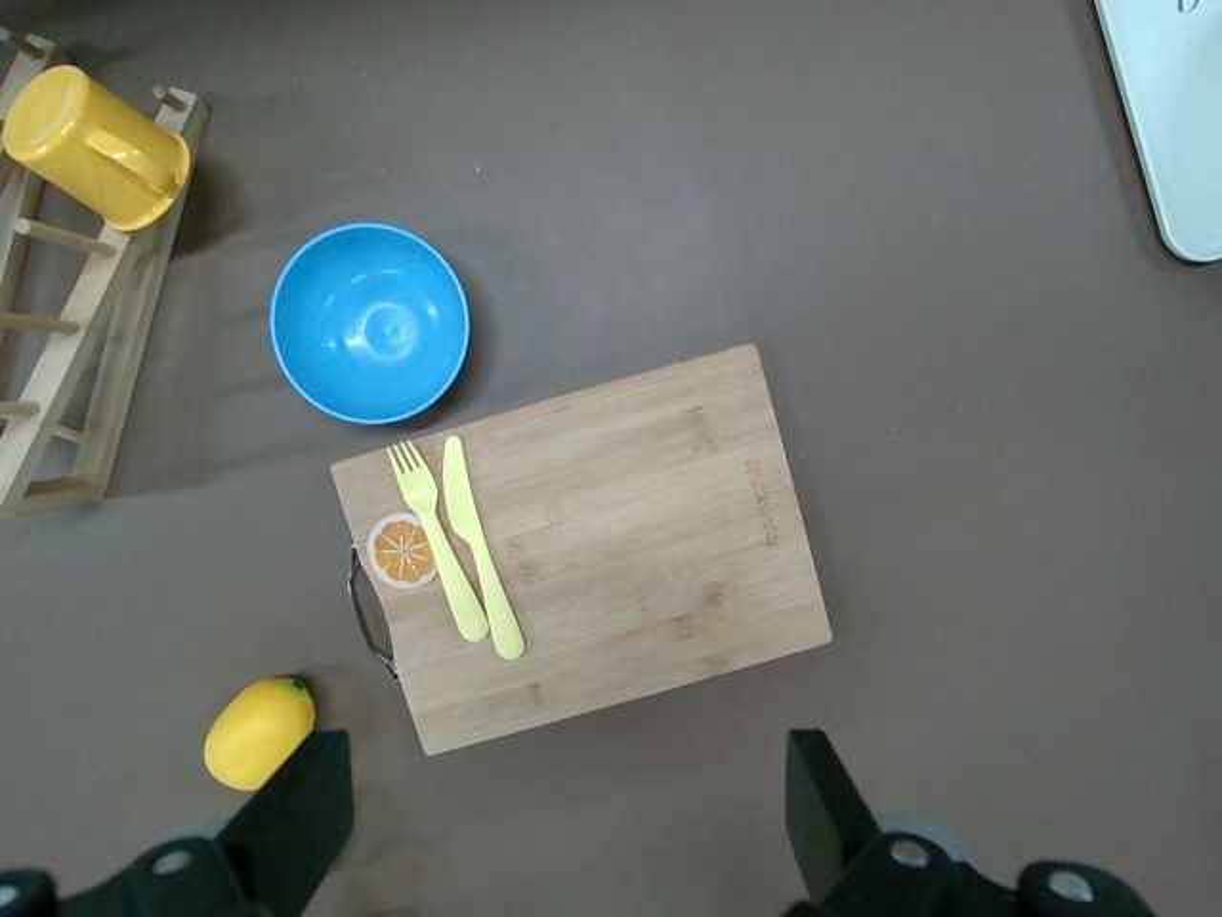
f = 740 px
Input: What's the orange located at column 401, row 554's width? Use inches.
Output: around 1.8 in
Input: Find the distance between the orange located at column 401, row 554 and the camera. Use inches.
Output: around 21.5 in
